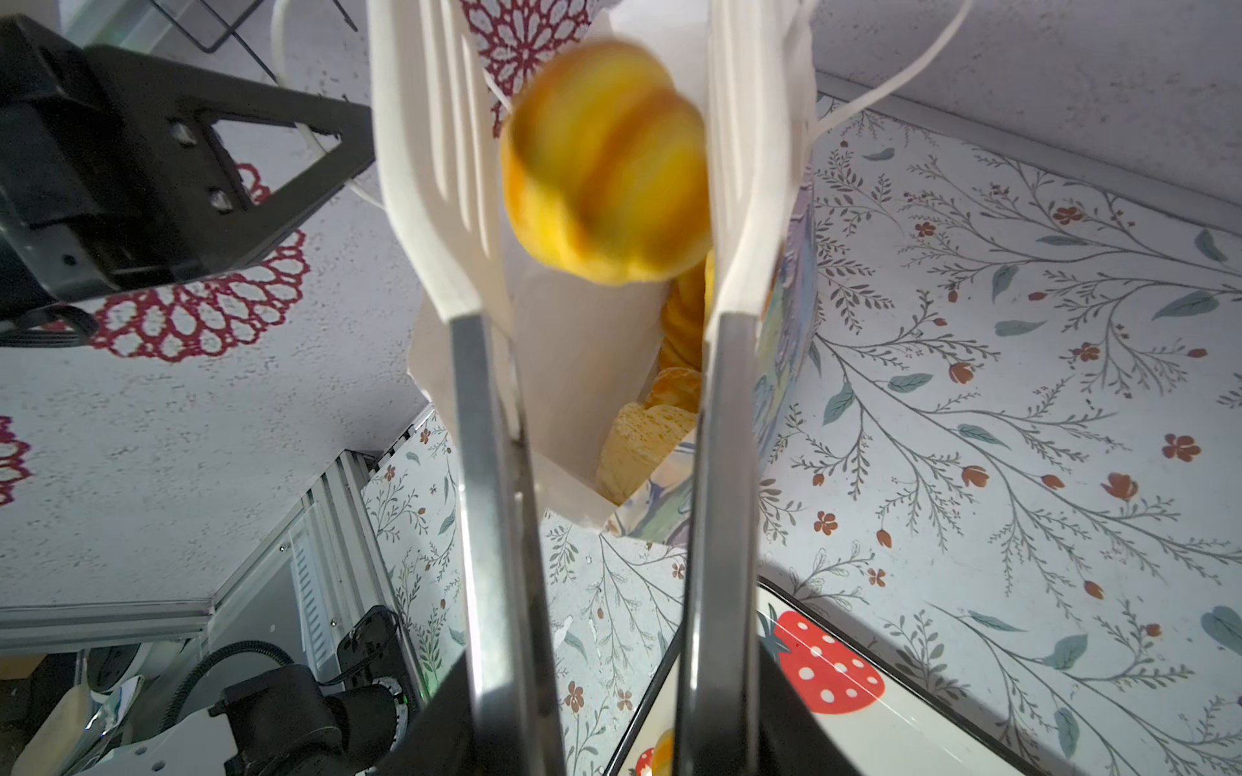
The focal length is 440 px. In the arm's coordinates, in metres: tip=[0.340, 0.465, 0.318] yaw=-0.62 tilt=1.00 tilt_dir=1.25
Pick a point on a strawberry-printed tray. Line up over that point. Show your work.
Strawberry-printed tray: at (899, 734)
Where the gripper would land: (611, 625)
Offset right in the image ≈ 0.068 m
Offset up in the image ≈ -0.064 m
Image right, in the arm's axes = (cos(yaw), sin(yaw)) = (cos(-0.62), sin(-0.62)) = (0.814, -0.581)
Image up, in the arm's axes = (-sin(yaw), cos(yaw)) = (0.581, 0.814)
Move = offset right × image right + offset up × image up = 0.068 × (0.814, -0.581) + (-0.064) × (0.581, 0.814) = (0.018, -0.092) m
Goal = tip + move = (0.340, 0.465) + (0.018, -0.092) = (0.358, 0.373) m
Length of the move = √(0.018² + (-0.092)²) = 0.094 m
Lined up to begin with (within 0.02 m)? 0.094 ≥ 0.02, so no
